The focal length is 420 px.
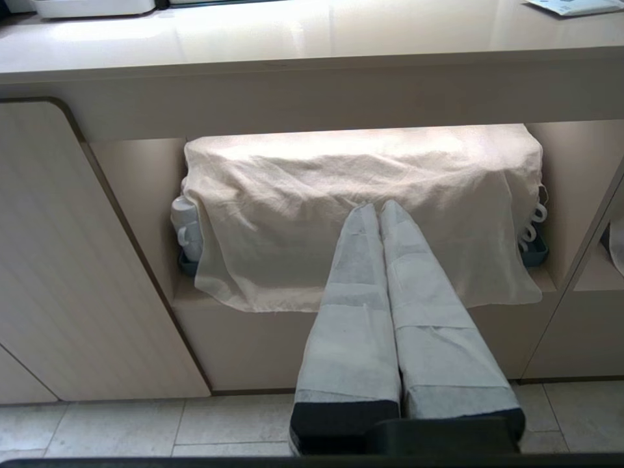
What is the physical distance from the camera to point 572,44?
0.53 m

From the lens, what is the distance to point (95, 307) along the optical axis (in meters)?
0.91

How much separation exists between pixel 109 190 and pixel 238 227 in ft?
0.84

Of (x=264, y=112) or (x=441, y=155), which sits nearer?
(x=264, y=112)

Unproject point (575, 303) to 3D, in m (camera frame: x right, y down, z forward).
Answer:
(0.578, 0.153, 0.880)

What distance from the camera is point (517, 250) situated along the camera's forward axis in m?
0.86

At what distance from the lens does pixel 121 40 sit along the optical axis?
0.65 metres

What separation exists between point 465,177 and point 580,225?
0.761 ft

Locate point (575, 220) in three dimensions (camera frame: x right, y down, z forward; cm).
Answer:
(51.0, -2.6, 77.9)

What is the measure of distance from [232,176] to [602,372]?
1.08 m

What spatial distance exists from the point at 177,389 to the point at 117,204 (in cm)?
61.9

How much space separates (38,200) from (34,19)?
0.32 meters

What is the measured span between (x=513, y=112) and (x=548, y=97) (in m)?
0.05

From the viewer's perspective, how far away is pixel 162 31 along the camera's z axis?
0.67 metres

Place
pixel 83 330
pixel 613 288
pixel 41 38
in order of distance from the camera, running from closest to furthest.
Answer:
pixel 41 38, pixel 613 288, pixel 83 330

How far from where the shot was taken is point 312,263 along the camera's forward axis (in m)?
0.90

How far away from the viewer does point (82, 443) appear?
3.746ft

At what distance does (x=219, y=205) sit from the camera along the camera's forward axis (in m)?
0.87

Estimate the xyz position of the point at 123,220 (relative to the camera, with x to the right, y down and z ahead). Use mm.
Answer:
(-319, -24, 746)

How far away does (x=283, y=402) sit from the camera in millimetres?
1155

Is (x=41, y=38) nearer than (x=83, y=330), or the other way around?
(x=41, y=38)

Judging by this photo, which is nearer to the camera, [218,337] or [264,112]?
[264,112]

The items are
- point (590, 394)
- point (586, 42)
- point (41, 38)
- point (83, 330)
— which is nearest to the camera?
point (586, 42)
